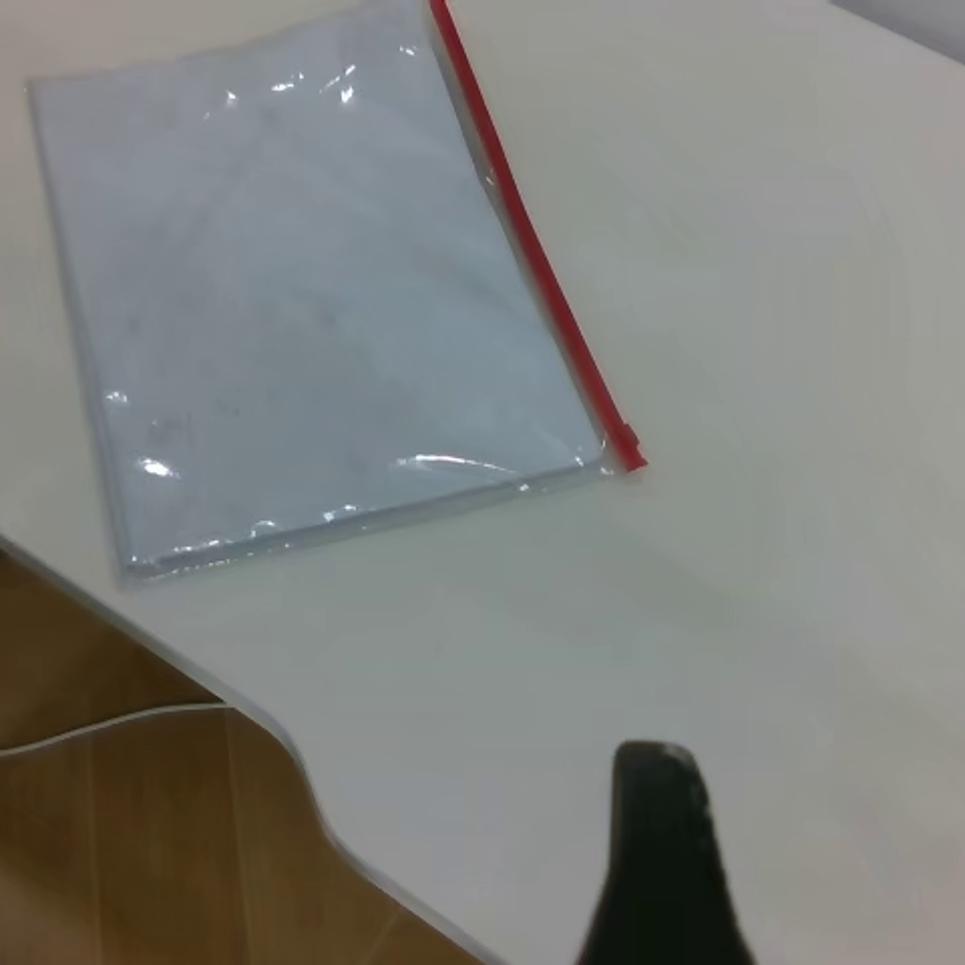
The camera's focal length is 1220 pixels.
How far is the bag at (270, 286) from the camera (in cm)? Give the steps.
True size ≈ 23.5 cm
Edges: (73, 331), (532, 228)
Size in the image = √((532 - 73)² + (331 - 228)²) = 470 px
Depth = focal length · true size / size in the image = 1220 · 23.5 / 470 = 61.0 cm
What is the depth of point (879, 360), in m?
0.609
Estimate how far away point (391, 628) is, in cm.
51.4
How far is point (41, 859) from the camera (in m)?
1.241
